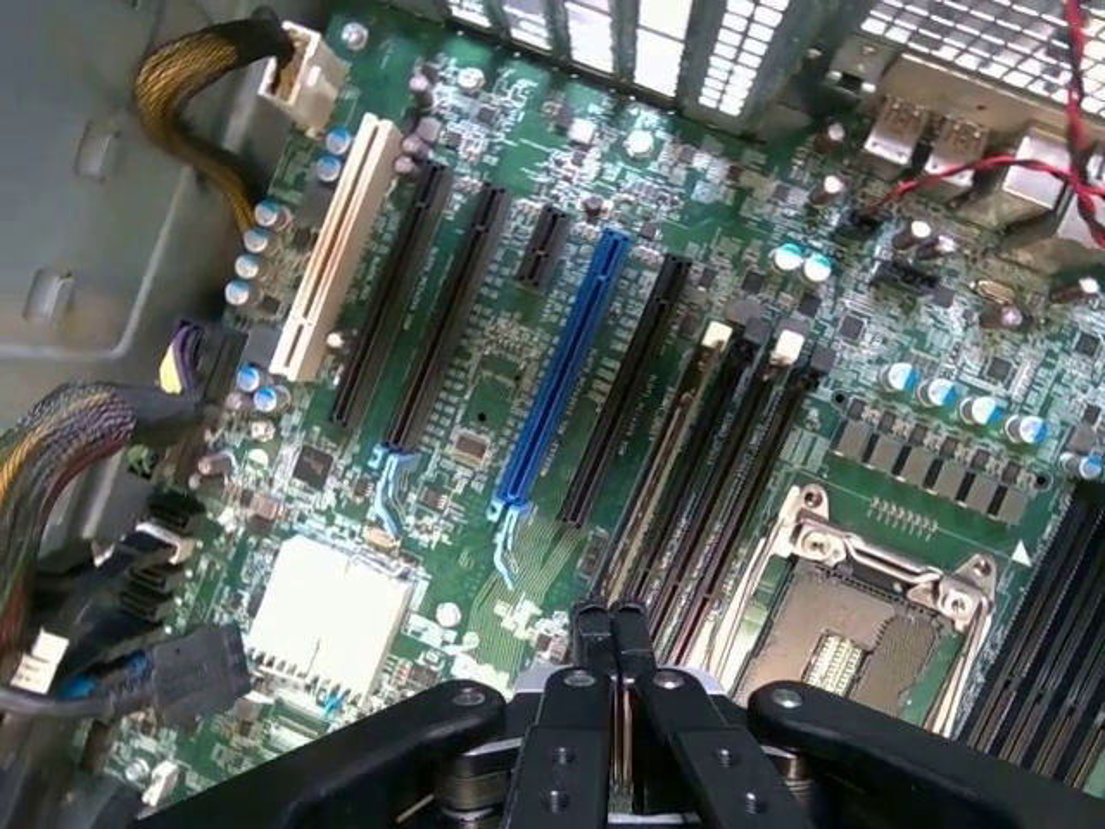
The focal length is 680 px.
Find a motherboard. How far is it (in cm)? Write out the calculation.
Location: (634, 353)
Edge pixels: (231, 392), (1034, 574)
Size in pixels = sqrt((1034 - 231)^2 + (574 - 392)^2) = 823 px
Actual size ≈ 26.0 cm
Depth = focal length * actual size / size in pixels = 680 * 26.0 / 823 = 21.5 cm
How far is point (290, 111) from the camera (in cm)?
20.7
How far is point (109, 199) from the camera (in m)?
0.176
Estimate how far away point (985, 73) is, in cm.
16.7
